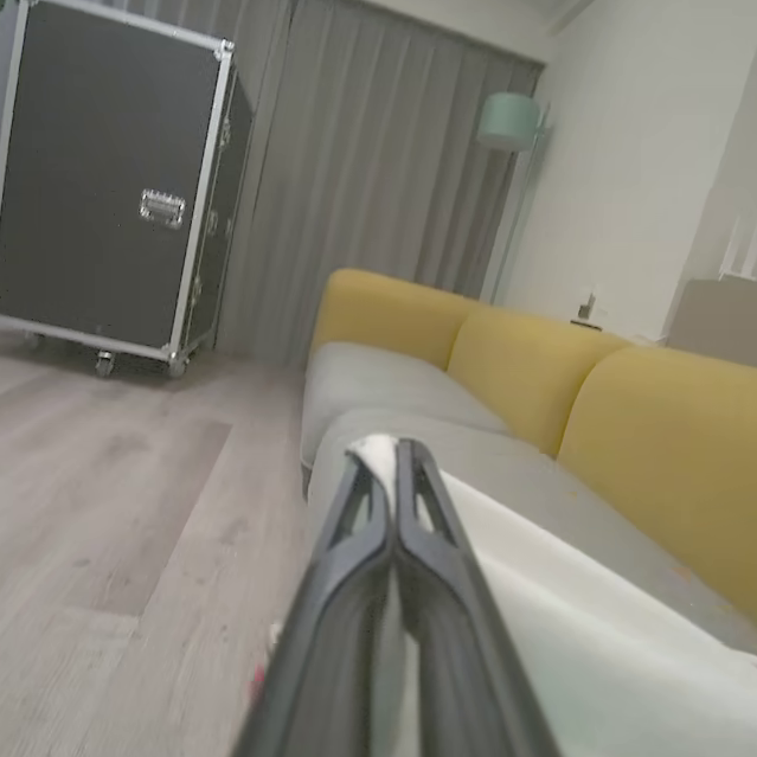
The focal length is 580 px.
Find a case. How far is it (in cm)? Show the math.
Position in the image: (103, 174)
Edges: (88, 347), (145, 18)
Size in the image = √((145 − 88)² + (347 − 18)²) = 334 px
True size ≈ 117.9 cm
Distance = focal length × true size / size in the image = 580 × 117.9 / 334 = 204.7 cm
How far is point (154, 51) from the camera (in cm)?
198.9
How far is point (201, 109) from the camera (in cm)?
205.8
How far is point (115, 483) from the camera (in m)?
1.424
